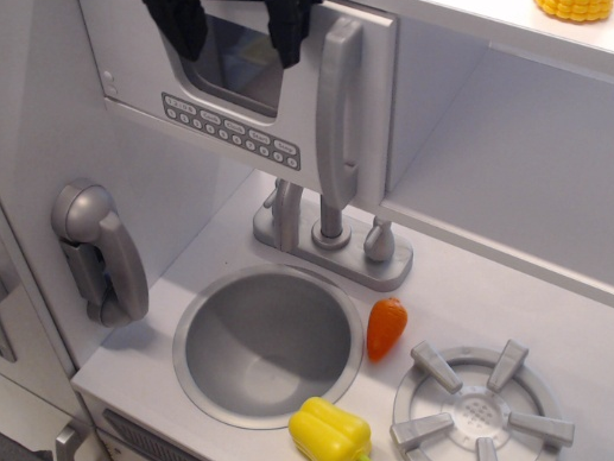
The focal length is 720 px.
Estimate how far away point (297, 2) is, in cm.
34.6
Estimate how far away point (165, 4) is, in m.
0.360
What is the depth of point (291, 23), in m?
0.352
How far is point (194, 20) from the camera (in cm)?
39.0
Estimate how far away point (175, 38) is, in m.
0.382
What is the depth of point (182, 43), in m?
0.384
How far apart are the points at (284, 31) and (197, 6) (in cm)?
6.4
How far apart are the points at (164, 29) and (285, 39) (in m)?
0.066
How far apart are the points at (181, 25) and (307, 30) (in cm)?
6.6
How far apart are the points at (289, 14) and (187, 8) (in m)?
0.065
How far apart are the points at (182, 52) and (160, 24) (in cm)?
2.2
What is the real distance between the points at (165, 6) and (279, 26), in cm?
5.9
